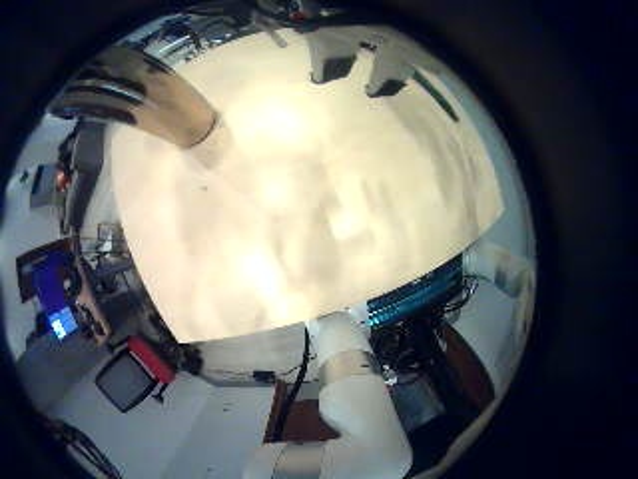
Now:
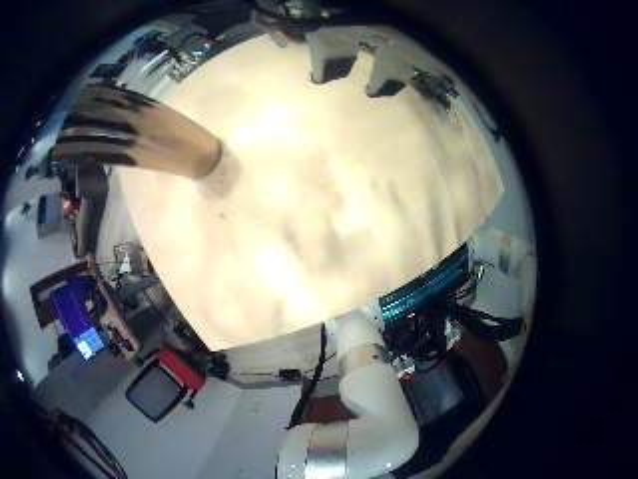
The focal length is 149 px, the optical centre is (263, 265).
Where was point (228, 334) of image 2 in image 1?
[202, 326]
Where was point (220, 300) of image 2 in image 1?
[194, 287]
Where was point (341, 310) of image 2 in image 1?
[327, 310]
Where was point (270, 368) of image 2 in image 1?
[245, 367]
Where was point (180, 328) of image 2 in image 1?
[157, 316]
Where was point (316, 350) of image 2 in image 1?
[296, 351]
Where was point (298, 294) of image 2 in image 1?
[281, 288]
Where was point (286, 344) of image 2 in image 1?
[263, 342]
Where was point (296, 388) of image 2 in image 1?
[270, 390]
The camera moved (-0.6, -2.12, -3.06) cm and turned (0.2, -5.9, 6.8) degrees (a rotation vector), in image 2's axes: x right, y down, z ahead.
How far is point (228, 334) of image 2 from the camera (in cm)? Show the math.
In image 1: (202, 326)
Lens distortion: small
Without the rotation = (202, 326) rotated by (-0.2, 5.9, -6.8) degrees = (226, 330)
Parallax in y = 330 - 334 = -4 px, too small to triangulate
Depth by eye: about 38.7 cm
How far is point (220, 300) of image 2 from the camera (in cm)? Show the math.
In image 1: (194, 287)
Lens distortion: small
Without the rotation = (194, 287) rotated by (-0.2, 5.9, -6.8) degrees = (215, 293)
Parallax in y = 293 - 300 = -7 px, too small to triangulate
Depth by eye: about 35.4 cm
